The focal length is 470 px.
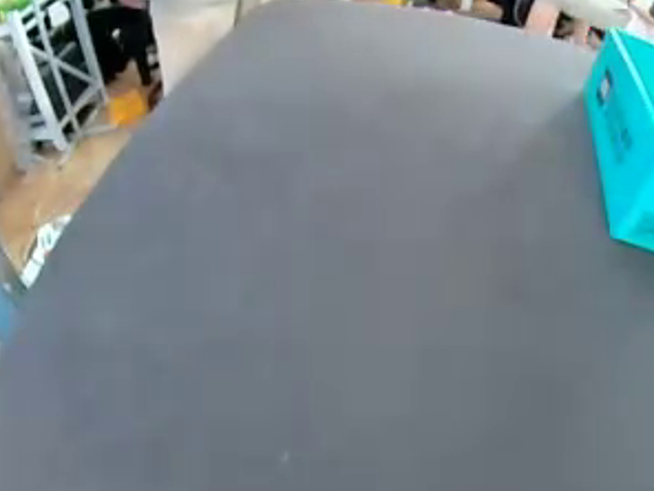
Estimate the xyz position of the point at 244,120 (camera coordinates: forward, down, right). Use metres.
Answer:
(0.623, -0.174, -0.117)

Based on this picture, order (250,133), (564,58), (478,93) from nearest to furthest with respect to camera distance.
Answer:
(250,133) < (478,93) < (564,58)

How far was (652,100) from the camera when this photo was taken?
0.648m

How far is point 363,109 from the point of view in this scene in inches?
24.77

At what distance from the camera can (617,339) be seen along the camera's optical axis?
38.9 centimetres

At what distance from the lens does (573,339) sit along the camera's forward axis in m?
0.391

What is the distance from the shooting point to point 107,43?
2.265m

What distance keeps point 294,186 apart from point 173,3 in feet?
2.380

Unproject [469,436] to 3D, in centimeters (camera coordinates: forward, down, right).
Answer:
(33.7, 15.2, 11.3)

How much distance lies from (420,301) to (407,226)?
0.095 m

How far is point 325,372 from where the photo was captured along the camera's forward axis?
15.02 inches

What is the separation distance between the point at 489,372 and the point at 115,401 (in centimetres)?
33.6

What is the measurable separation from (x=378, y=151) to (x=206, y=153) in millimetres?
216

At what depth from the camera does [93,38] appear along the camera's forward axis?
84.27 inches

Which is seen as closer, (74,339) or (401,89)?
(74,339)

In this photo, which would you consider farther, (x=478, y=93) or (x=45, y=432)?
(x=478, y=93)

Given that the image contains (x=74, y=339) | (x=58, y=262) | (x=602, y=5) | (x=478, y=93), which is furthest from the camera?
(x=602, y=5)

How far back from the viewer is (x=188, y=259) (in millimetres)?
470

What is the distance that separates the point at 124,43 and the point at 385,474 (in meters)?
2.682

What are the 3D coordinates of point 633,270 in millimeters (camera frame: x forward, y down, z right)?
(443, 13, 340)

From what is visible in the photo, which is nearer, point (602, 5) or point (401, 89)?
point (401, 89)

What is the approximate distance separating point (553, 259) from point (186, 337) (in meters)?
0.378

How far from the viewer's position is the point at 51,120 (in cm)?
182.0
